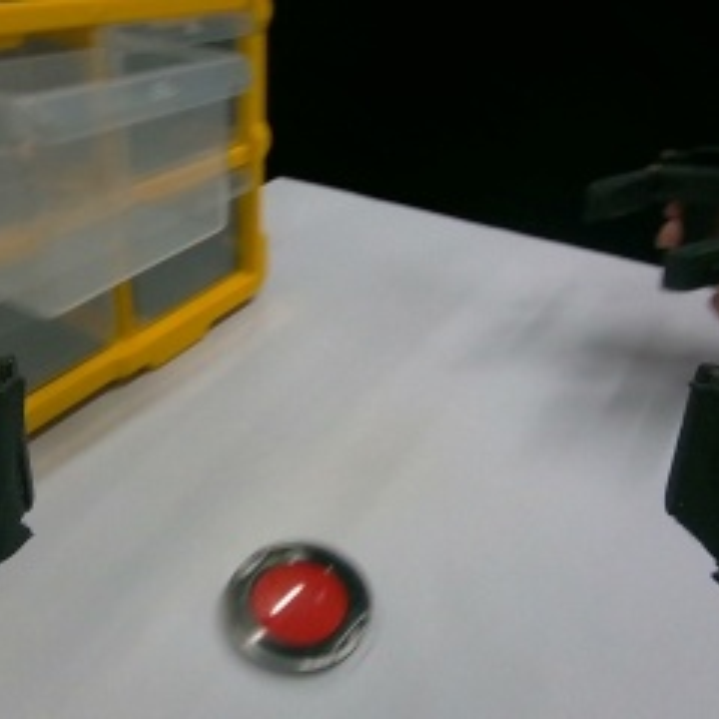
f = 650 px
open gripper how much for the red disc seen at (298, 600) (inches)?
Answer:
Approx. 1.6 in
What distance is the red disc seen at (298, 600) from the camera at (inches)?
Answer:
Approx. 10.8 in
